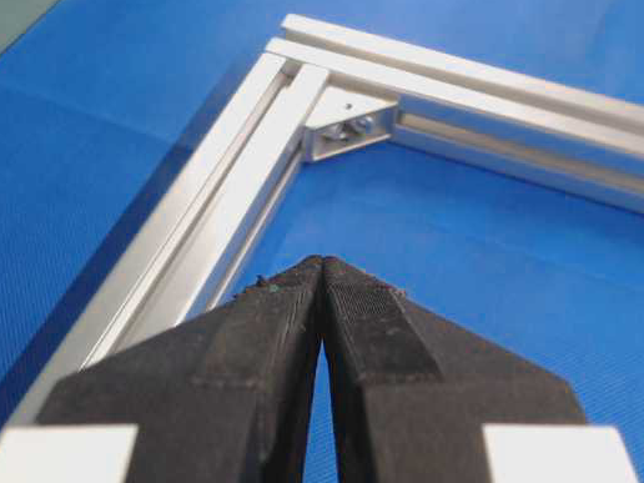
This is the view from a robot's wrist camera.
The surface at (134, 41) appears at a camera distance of 13.6 inches.
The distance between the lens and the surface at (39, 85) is 12.7 inches.
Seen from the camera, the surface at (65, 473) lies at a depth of 2.6 inches.
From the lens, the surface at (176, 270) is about 9.2 inches away.
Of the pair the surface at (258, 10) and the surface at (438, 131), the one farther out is the surface at (258, 10).
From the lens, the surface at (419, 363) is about 3.5 inches away.
